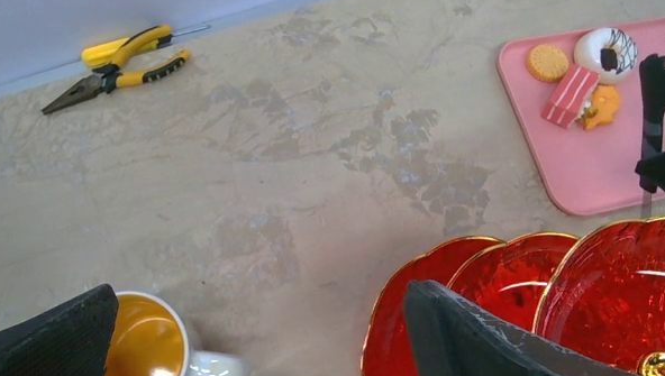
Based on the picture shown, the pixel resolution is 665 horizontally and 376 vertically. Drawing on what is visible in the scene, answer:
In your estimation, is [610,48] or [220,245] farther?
[610,48]

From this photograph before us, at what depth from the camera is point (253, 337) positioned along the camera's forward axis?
43.9cm

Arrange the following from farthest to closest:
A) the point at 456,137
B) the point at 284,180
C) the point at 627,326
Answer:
the point at 456,137 > the point at 284,180 > the point at 627,326

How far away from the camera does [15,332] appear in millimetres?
92

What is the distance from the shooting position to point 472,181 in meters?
0.531

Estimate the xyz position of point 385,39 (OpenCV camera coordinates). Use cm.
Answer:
(6.1, -17.2, 57.9)

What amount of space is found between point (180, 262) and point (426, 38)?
381mm

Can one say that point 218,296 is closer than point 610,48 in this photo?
Yes

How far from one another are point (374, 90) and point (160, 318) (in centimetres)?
33.2

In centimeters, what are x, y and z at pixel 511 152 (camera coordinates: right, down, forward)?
(19.6, -3.9, 55.2)

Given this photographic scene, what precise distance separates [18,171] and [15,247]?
0.079 meters

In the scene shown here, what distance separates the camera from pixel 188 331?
0.348 metres

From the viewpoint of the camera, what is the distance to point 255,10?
57.2 cm

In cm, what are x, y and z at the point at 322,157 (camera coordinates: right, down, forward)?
(-1.1, -3.1, 51.3)

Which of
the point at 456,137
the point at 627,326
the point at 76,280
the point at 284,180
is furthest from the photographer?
the point at 456,137

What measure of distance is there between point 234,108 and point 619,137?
1.435 feet

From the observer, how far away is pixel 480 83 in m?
0.577

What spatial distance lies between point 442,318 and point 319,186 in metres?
0.385

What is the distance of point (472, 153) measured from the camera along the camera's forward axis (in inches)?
21.38

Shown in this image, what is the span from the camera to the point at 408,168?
1.721 ft

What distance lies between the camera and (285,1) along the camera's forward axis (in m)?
0.581

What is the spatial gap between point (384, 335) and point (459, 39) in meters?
0.361

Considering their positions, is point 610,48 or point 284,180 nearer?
point 284,180
